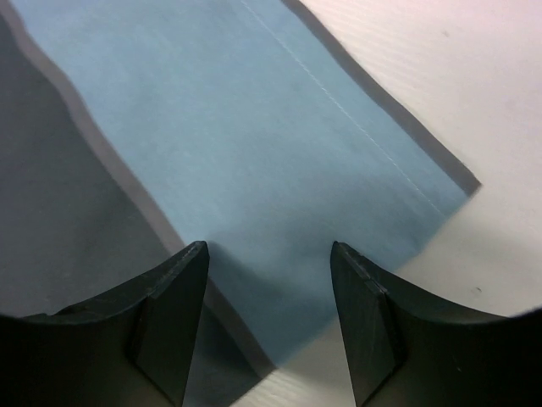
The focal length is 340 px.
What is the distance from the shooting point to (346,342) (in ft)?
0.389

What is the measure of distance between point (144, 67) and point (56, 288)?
11.8 centimetres

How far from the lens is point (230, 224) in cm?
15.3

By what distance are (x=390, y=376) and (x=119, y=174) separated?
144 mm

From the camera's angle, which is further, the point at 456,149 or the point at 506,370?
the point at 456,149

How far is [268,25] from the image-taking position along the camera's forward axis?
0.162 m

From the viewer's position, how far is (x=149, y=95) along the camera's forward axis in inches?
6.61

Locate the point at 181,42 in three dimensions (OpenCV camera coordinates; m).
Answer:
(-0.044, -0.081, 0.168)

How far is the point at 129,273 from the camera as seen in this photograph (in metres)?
0.157

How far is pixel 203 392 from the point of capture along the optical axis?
0.148 m

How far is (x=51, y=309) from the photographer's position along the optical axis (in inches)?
6.26

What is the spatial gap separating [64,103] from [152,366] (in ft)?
0.495

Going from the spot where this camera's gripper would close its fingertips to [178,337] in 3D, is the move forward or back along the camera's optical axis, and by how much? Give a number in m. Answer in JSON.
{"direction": "back", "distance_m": 0.045}

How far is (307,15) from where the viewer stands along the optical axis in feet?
0.523

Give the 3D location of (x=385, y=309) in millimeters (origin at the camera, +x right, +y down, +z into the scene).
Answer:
(28, 25, 78)

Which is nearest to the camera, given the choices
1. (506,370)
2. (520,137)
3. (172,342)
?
(506,370)

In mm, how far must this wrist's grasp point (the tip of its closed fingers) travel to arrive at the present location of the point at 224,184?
36

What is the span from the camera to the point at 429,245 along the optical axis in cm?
14.1

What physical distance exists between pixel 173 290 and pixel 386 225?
0.093 metres

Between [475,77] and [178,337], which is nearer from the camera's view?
[178,337]

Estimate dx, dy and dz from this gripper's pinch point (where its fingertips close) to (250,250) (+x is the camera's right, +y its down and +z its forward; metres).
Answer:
(-0.008, 0.001, 0.002)

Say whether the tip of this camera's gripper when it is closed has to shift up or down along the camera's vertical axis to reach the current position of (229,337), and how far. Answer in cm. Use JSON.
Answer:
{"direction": "down", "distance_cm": 4.0}

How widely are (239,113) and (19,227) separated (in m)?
0.124

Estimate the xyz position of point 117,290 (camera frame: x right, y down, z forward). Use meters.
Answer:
(-0.041, 0.024, 0.090)

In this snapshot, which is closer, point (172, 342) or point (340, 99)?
point (172, 342)

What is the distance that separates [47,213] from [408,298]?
0.551 ft

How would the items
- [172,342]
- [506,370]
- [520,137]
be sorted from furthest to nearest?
[520,137] → [172,342] → [506,370]
